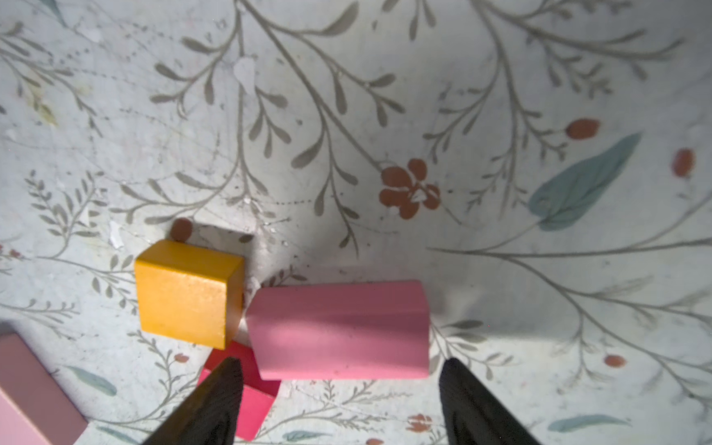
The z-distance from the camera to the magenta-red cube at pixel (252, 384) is 105 mm.
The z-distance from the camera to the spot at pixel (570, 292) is 100 mm.
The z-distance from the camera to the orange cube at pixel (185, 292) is 87 mm.
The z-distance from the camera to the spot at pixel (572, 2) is 69 mm.
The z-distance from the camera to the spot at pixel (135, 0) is 69 mm.
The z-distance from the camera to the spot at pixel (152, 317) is 92 mm.
